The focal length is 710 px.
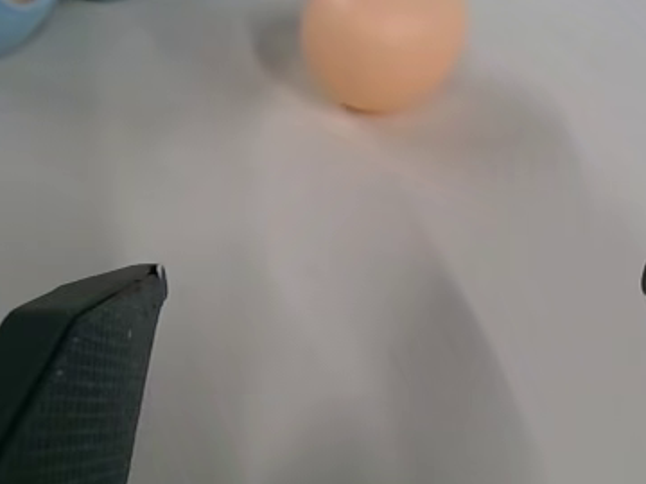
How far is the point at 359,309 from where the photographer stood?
0.154 metres

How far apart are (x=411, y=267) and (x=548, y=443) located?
51mm

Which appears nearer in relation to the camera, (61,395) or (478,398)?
(61,395)

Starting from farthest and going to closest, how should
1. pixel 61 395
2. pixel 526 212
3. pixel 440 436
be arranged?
pixel 526 212
pixel 440 436
pixel 61 395

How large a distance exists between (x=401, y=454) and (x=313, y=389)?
0.069ft

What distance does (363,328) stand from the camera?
14.9cm

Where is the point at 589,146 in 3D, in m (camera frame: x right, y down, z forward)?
(0.081, -0.029, 0.210)

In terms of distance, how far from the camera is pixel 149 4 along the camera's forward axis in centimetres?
22.9

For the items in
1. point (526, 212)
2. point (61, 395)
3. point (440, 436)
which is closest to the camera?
point (61, 395)

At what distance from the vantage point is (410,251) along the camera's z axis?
16.9 centimetres

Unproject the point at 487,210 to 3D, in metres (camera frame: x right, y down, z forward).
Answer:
(0.043, -0.008, 0.184)

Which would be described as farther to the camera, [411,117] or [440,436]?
[411,117]

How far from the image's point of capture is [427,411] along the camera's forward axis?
0.136 metres

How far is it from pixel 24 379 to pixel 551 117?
188 mm

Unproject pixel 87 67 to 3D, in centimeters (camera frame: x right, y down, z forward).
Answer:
(-6.5, -4.8, 20.0)

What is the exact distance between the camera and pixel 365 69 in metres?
0.181

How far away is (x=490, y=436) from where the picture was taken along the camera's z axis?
13.3 cm

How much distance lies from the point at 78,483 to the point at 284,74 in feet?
0.521

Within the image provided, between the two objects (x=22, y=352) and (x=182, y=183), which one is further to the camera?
(x=182, y=183)

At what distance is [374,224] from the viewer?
0.174 metres

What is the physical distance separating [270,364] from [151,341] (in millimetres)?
44

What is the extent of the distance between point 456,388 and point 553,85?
132 millimetres

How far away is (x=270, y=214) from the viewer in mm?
171
